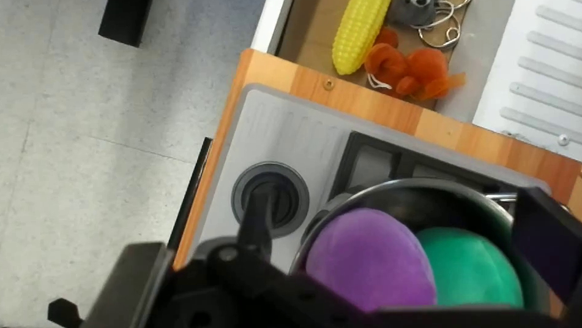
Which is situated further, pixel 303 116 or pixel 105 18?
pixel 105 18

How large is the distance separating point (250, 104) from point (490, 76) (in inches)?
6.31

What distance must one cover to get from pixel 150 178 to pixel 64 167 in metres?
0.16

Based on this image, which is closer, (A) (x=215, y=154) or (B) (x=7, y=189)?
(A) (x=215, y=154)

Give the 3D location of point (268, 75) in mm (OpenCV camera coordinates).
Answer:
(-14, -58, 298)

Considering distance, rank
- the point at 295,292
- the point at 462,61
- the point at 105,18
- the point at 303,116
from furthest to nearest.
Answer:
the point at 105,18 > the point at 462,61 > the point at 303,116 > the point at 295,292

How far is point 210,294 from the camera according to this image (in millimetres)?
103

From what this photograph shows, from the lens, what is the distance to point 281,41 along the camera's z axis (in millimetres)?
377

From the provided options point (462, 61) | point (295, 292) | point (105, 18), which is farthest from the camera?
point (105, 18)

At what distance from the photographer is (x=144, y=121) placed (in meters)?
0.85

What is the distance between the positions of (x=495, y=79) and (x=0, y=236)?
2.993 ft

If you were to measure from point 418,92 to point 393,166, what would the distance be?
96mm

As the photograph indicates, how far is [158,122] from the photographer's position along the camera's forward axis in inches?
33.60

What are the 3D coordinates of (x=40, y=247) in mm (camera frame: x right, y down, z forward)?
(-464, 155, 876)

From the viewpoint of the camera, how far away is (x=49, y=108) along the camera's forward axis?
0.86 meters

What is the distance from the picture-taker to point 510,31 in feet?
0.95

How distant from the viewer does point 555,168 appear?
28.9 centimetres

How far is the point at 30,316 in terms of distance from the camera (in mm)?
886

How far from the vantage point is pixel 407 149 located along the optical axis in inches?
11.00

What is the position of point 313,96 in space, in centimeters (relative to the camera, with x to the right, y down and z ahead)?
(1.5, -4.5, 29.6)

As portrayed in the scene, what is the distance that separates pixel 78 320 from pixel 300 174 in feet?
2.50

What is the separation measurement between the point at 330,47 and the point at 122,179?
0.61m

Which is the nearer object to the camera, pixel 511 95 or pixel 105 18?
pixel 511 95
